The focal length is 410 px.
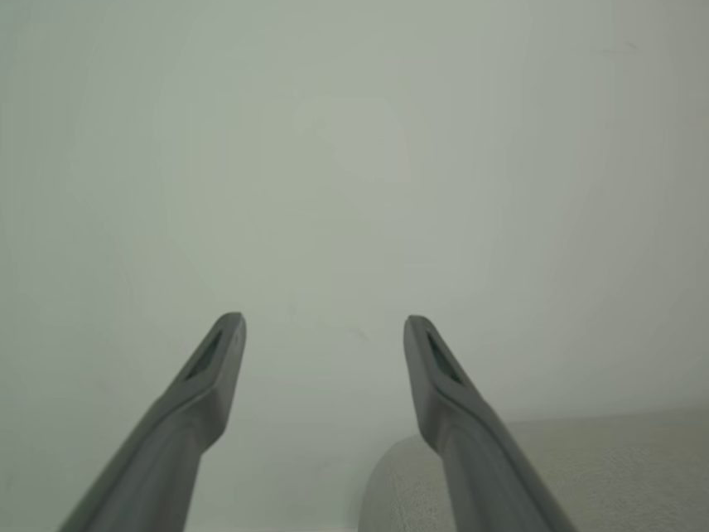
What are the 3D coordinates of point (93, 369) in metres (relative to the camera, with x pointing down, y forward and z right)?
(0.174, 0.643, -0.440)

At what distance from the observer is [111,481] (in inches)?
2.33

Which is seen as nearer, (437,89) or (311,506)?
(437,89)

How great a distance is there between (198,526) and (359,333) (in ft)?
1.56

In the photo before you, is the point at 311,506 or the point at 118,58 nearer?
the point at 118,58

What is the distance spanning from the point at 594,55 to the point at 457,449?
28.30 inches

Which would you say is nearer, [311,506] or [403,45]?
[403,45]

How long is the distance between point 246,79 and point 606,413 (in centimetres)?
79.9

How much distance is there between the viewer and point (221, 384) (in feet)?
0.28

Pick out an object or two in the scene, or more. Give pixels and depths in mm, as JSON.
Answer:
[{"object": "sofa", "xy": [670, 483], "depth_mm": 366}]

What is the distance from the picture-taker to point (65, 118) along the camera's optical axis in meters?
0.59

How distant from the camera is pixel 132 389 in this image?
651 mm

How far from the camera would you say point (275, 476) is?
2.250ft

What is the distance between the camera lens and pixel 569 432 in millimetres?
464

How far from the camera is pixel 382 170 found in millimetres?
627

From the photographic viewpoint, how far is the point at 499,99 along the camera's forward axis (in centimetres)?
62.1

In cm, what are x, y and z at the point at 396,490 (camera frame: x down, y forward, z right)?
(25.5, 44.4, 4.8)

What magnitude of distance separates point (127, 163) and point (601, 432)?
2.400 feet
